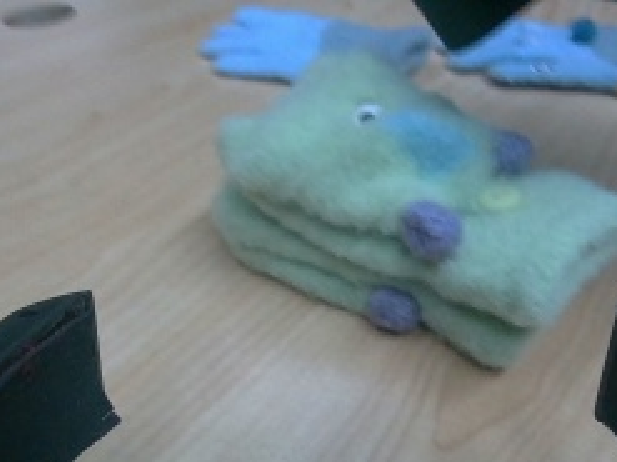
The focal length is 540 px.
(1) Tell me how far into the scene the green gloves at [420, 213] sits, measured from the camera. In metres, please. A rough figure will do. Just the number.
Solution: 0.14
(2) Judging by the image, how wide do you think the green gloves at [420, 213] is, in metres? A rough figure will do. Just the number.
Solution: 0.06
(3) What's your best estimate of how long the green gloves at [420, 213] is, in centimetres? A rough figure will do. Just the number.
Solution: 11
